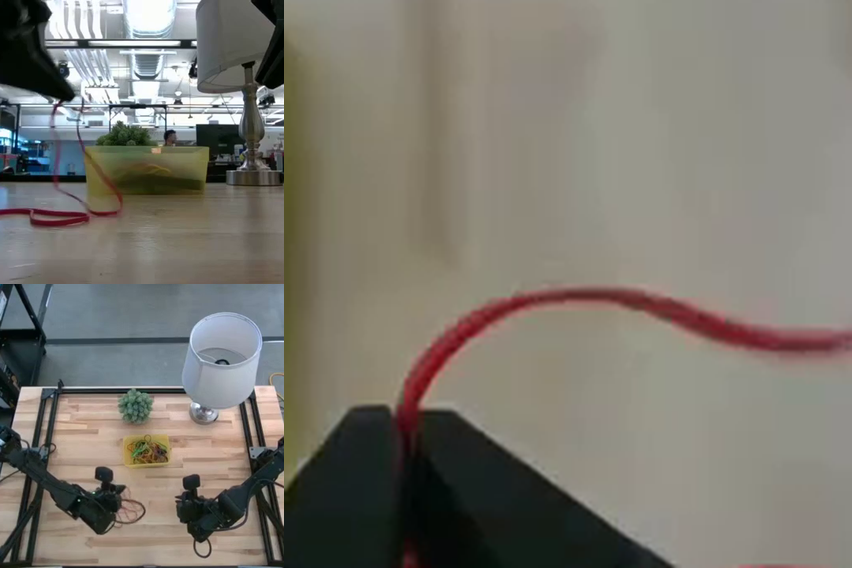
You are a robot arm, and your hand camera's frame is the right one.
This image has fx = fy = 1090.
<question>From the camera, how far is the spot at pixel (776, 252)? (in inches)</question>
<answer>8.5 in</answer>
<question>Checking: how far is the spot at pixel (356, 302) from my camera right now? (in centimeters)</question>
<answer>25.8 cm</answer>
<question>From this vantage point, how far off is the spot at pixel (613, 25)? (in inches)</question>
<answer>9.9 in</answer>
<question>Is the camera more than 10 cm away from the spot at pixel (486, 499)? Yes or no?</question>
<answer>no</answer>
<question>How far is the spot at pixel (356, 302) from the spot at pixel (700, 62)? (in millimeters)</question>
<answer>95 mm</answer>
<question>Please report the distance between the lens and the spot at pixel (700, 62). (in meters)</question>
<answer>0.238 m</answer>
